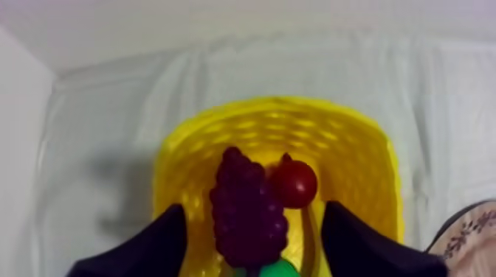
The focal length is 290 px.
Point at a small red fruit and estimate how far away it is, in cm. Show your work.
Position in the image: (295, 183)
Endpoints: (273, 170), (314, 198)
Apparent size = sqrt((314 - 273)^2 + (198 - 170)^2) = 50 px
Real size: about 5.2 cm
Depth = focal length * real size / apparent size = 290 * 5.2 / 50 = 30.2 cm
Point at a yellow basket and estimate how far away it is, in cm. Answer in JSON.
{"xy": [355, 147], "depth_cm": 25.8}
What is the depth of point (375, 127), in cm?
22.8
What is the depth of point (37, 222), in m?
0.351
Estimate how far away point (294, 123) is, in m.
0.272
